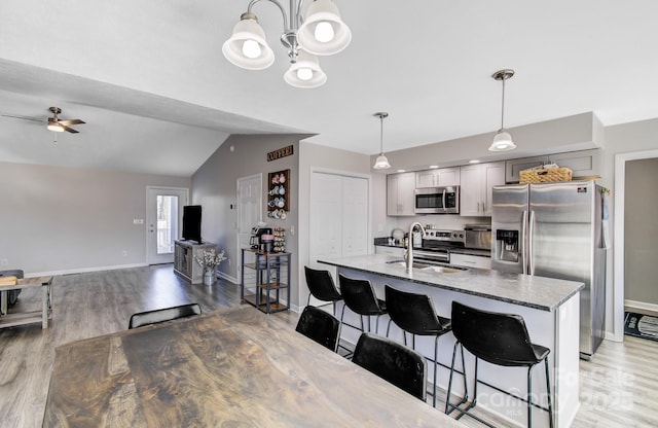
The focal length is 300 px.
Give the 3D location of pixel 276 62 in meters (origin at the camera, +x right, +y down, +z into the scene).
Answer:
(-0.41, -1.17, 2.30)

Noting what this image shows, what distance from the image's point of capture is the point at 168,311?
202cm

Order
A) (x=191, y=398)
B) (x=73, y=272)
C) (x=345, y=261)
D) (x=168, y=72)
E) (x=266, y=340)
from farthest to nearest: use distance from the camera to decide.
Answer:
(x=73, y=272), (x=345, y=261), (x=168, y=72), (x=266, y=340), (x=191, y=398)

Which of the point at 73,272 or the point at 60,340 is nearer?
the point at 60,340

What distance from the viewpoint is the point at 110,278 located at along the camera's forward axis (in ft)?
20.9

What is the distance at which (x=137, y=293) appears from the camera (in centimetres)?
526

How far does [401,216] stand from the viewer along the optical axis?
5.59 metres

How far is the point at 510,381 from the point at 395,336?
3.15 ft

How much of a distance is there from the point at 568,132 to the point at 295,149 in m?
3.26

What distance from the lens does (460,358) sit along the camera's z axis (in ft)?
7.53

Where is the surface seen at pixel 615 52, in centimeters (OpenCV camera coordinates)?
(194, -109, 202)

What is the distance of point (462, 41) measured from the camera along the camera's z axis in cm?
194

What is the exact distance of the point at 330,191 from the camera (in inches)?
185

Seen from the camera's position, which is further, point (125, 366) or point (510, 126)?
point (510, 126)

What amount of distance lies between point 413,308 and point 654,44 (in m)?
2.31

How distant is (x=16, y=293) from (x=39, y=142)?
114 inches

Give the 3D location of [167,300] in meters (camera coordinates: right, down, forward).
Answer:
(-2.64, 1.42, 4.86)

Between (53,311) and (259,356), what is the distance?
15.3 feet

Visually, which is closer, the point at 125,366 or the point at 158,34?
the point at 125,366

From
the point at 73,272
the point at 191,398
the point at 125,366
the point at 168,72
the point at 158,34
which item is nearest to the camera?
the point at 191,398

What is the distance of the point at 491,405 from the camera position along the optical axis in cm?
210

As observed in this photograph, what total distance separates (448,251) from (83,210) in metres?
7.97

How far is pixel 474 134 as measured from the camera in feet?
12.8
